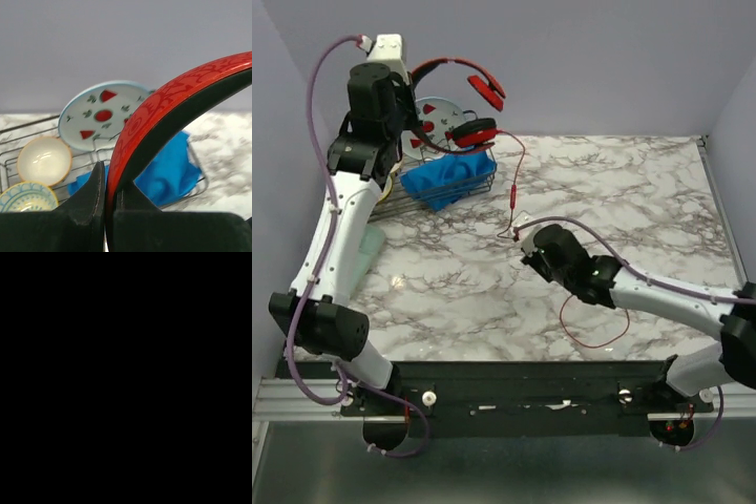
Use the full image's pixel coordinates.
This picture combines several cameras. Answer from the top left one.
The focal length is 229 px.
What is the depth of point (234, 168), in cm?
55.9
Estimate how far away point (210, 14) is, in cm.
37.8
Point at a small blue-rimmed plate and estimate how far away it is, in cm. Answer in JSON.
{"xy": [24, 197], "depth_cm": 44.4}
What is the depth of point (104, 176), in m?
0.121
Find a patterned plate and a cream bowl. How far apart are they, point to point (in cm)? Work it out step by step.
Patterned plate: at (103, 113), depth ≈ 47.1 cm
Cream bowl: at (45, 160), depth ≈ 50.6 cm
Difference across the image ≈ 16.6 cm
Depth difference = 50.6 - 47.1 = 3.5 cm
Straight-line distance = √(difference across the image² + depth difference²) = √(16.6² + 3.5²) = 17.0 cm
